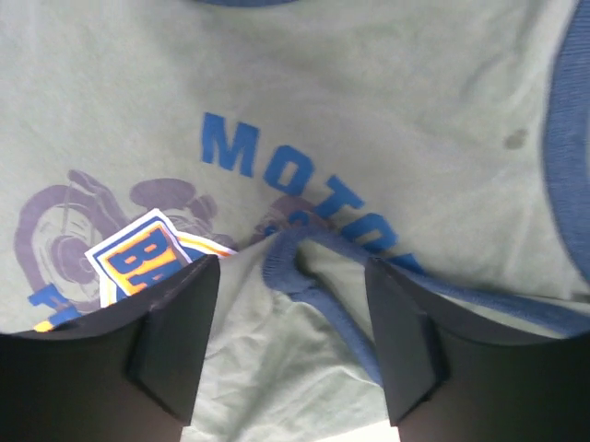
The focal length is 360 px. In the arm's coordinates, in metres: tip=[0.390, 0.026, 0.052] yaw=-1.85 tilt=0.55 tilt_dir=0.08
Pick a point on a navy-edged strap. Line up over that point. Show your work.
Navy-edged strap: pixel (568, 112)
Where the gripper would land: (301, 239)
Offset right in the picture ~ 0.103 m
Offset up in the picture ~ 0.061 m
Picture right, in the arm's axes = (cos(yaw), sin(yaw)) = (cos(-1.85), sin(-1.85)) = (-0.276, -0.961)
Picture up, in the arm's axes = (-sin(yaw), cos(yaw)) = (0.961, -0.276)
Move = offset right * picture right + offset up * picture up = 0.103 * (-0.276, -0.961) + 0.061 * (0.961, -0.276) = (0.030, -0.116) m
Target = tip + move = (0.390, 0.026) + (0.030, -0.116) = (0.420, -0.090) m
Distance to move = sqrt(0.030**2 + (-0.116)**2) = 0.120 m
Lined up before moving (within 0.02 m)? 0.120 >= 0.02, so no
